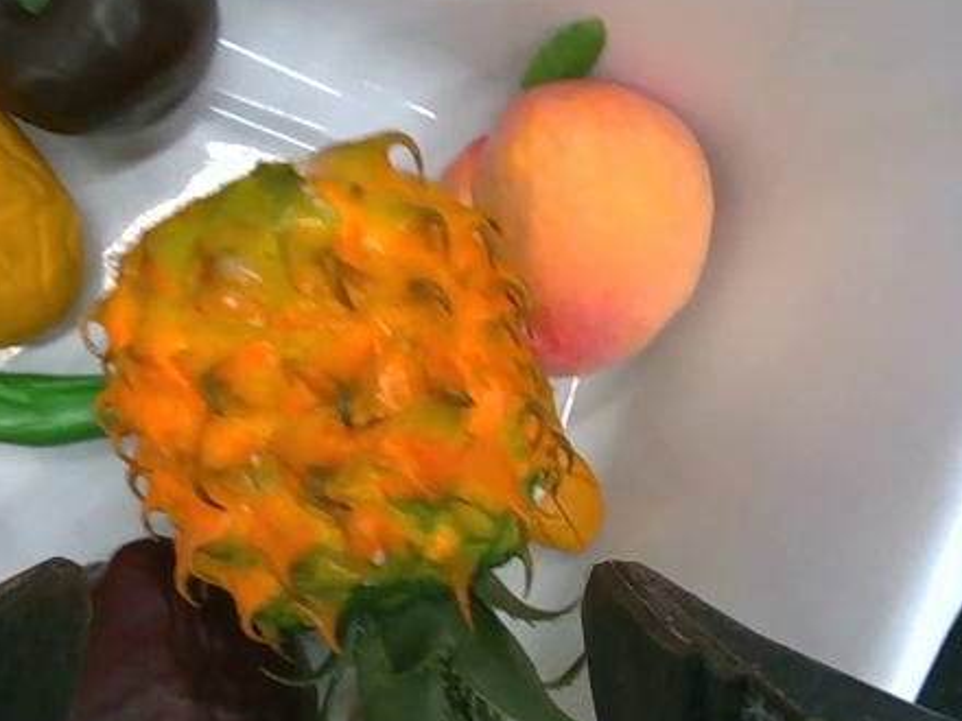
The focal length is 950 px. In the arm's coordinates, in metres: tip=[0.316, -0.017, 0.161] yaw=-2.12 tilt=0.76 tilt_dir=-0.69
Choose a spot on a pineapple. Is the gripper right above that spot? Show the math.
Pineapple: at (329, 416)
Where the gripper would land: (312, 532)
Error right in the picture: about 0.003 m
Error up in the picture: about 0.023 m
Picture right, in the arm's axes = (cos(yaw), sin(yaw)) = (cos(-2.12), sin(-2.12)) = (-0.522, -0.853)
Picture up, in the arm's axes = (-sin(yaw), cos(yaw)) = (0.853, -0.522)
Move = error right * picture right + error up * picture up = 0.003 * (-0.522, -0.853) + 0.023 * (0.853, -0.522) = (0.018, -0.015) m
Goal = tip + move = (0.316, -0.017) + (0.018, -0.015) = (0.334, -0.032) m
Distance to move = sqrt(0.018^2 + (-0.015)^2) = 0.023 m
Lined up (within 0.02 m)? 0.023 >= 0.02, so no
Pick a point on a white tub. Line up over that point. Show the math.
White tub: at (908, 77)
Where the gripper would land: (312, 532)
Error right in the picture: about 0.119 m
Error up in the picture: about 0.089 m
Picture right, in the arm's axes = (cos(yaw), sin(yaw)) = (cos(-2.12), sin(-2.12)) = (-0.522, -0.853)
Picture up, in the arm's axes = (-sin(yaw), cos(yaw)) = (0.853, -0.522)
Move = error right * picture right + error up * picture up = 0.119 * (-0.522, -0.853) + 0.089 * (0.853, -0.522) = (0.014, -0.148) m
Goal = tip + move = (0.316, -0.017) + (0.014, -0.148) = (0.330, -0.165) m
Distance to move = sqrt(0.014^2 + (-0.148)^2) = 0.149 m
Lined up to begin with (within 0.02 m)? 0.149 >= 0.02, so no
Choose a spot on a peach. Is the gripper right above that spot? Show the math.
Peach: at (593, 178)
Where the gripper would land: (312, 532)
Error right in the picture: about 0.072 m
Error up in the picture: about 0.077 m
Picture right, in the arm's axes = (cos(yaw), sin(yaw)) = (cos(-2.12), sin(-2.12)) = (-0.522, -0.853)
Picture up, in the arm's axes = (-sin(yaw), cos(yaw)) = (0.853, -0.522)
Move = error right * picture right + error up * picture up = 0.072 * (-0.522, -0.853) + 0.077 * (0.853, -0.522) = (0.028, -0.102) m
Goal = tip + move = (0.316, -0.017) + (0.028, -0.102) = (0.344, -0.119) m
Distance to move = sqrt(0.028^2 + (-0.102)^2) = 0.106 m
Lined up (within 0.02 m)? 0.106 >= 0.02, so no
